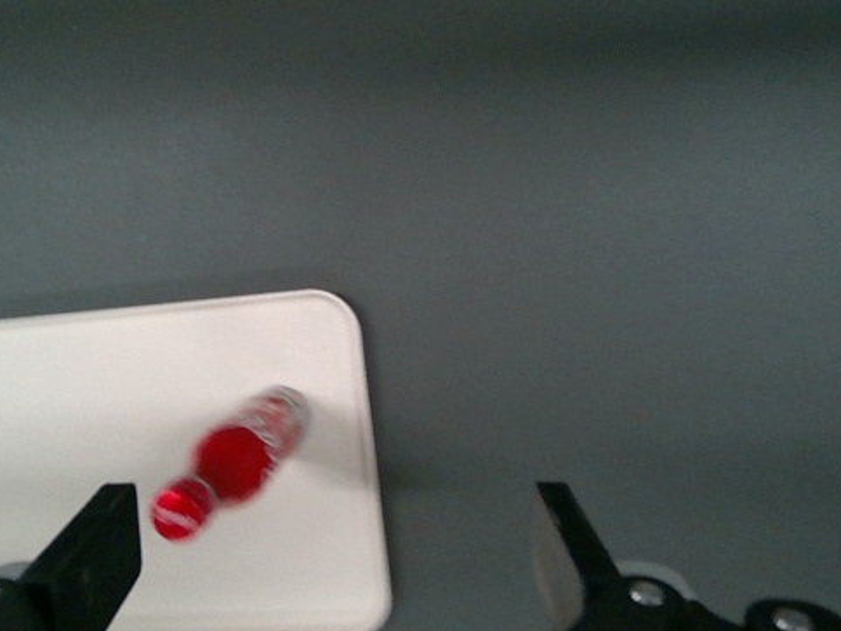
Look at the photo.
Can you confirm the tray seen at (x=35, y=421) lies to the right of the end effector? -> no
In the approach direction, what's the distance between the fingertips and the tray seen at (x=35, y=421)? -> ~35.2 cm
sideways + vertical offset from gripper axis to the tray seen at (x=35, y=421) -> left by 25.4 cm, down by 11.5 cm
